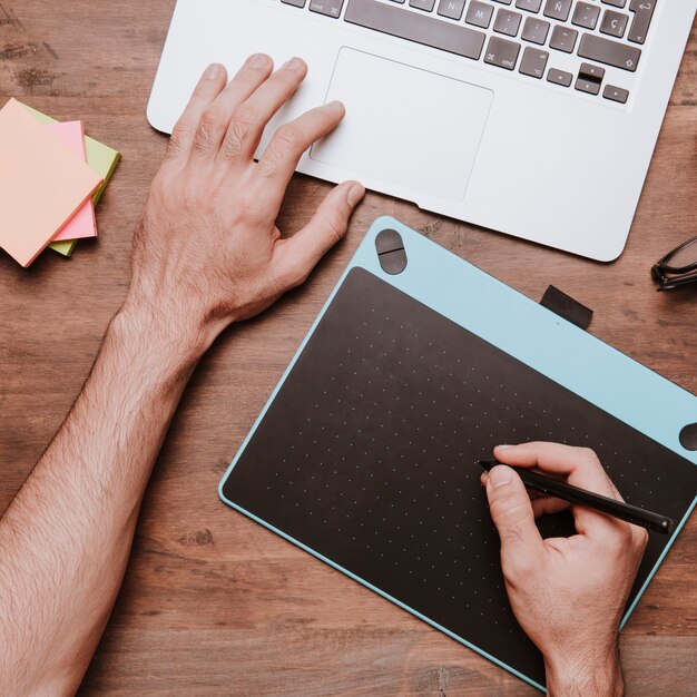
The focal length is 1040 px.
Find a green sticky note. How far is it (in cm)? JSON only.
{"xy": [96, 162], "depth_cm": 69.1}
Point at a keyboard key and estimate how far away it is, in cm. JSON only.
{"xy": [609, 52], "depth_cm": 66.9}
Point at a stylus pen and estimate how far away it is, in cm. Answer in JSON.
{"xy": [590, 500], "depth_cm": 61.6}
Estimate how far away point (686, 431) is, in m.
0.686
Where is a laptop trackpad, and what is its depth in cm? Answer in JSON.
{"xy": [405, 124], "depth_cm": 67.6}
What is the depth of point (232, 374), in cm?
69.4
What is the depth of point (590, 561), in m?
0.639
